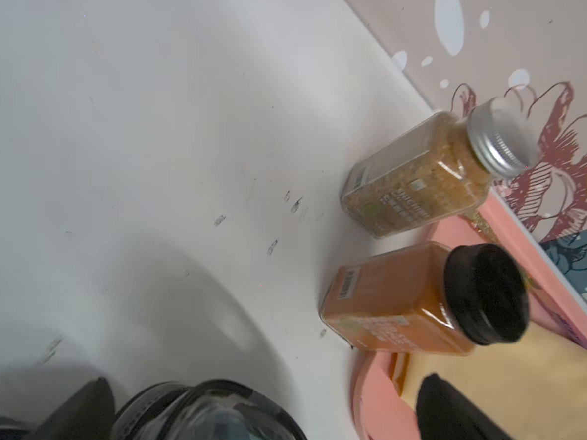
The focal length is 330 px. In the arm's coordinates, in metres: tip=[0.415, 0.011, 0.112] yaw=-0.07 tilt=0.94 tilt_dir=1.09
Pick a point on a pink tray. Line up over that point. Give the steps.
Pink tray: at (386, 424)
Spot straight below the gripper: (174, 372)
Gap right in the image ≈ 0.142 m
Gap up in the image ≈ -0.034 m
Image right, in the arm's axes = (cos(yaw), sin(yaw)) = (cos(-0.07), sin(-0.07)) = (0.998, -0.070)
Image up, in the arm's axes = (-sin(yaw), cos(yaw)) = (0.070, 0.998)
Move = gap right × image right + gap up × image up = 0.142 × (0.998, -0.070) + (-0.034) × (0.070, 0.998) = (0.139, -0.044) m
Target = tip + move = (0.415, 0.011) + (0.139, -0.044) = (0.554, -0.033) m
Distance to move = √(0.139² + (-0.044)²) = 0.146 m
Lined up before moving (within 0.02 m)? 0.146 ≥ 0.02, so no
